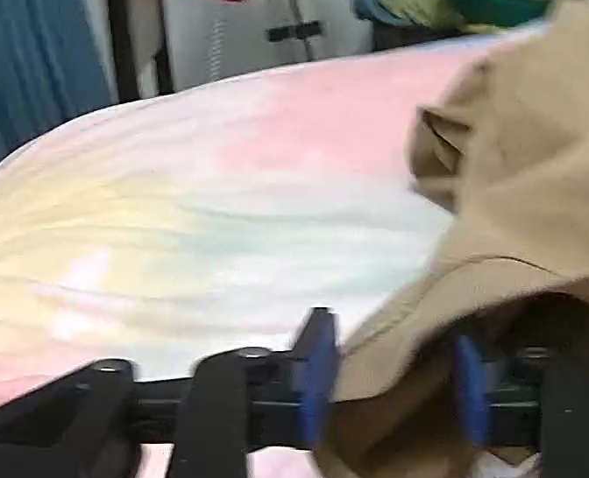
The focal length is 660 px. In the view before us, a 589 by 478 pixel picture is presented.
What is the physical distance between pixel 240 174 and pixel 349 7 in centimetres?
132.4

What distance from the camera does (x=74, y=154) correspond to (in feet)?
1.702

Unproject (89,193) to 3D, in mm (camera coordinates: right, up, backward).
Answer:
(-148, 29, -453)

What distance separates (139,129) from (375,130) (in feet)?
0.655

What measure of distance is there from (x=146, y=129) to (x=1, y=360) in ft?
0.879

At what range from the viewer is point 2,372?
0.305 metres

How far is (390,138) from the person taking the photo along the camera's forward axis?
463 mm

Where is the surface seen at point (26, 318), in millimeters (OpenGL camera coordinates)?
(-152, -47, -347)

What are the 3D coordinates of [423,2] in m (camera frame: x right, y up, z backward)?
(0.274, 0.514, -1.334)

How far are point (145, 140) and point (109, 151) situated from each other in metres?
0.031

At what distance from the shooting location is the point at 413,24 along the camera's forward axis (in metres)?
1.378

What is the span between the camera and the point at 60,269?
0.381 metres

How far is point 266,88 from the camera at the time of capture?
0.564 m

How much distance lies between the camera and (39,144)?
21.96 inches

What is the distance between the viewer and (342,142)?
0.472m

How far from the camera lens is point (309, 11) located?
1123mm
